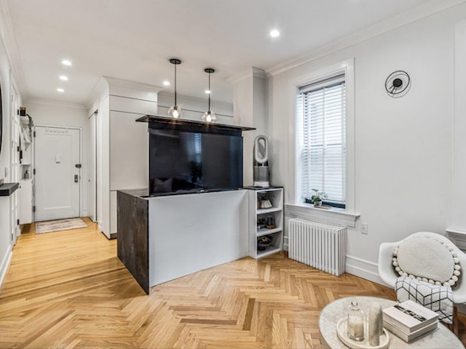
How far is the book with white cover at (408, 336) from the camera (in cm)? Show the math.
Edges: (384, 327), (437, 327)
Physical size ≈ 27.0 cm
Apparent size = 437 - 384 = 53 px
Focal length ≈ 270 px
Distance from the camera = focal length · physical size / apparent size = 270 · 27.0 / 53 = 137.5 cm
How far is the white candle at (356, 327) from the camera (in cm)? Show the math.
Edges: (355, 315), (355, 341)
Physical size ≈ 12.7 cm
Apparent size = 341 - 315 = 26 px
Distance from the camera = focal length · physical size / apparent size = 270 · 12.7 / 26 = 131.9 cm
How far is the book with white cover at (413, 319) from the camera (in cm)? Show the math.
Edges: (382, 310), (437, 321)
Physical size ≈ 29.9 cm
Apparent size = √((437 - 382)² + (321 - 310)²) = 56 px
Distance from the camera = focal length · physical size / apparent size = 270 · 29.9 / 56 = 144.2 cm
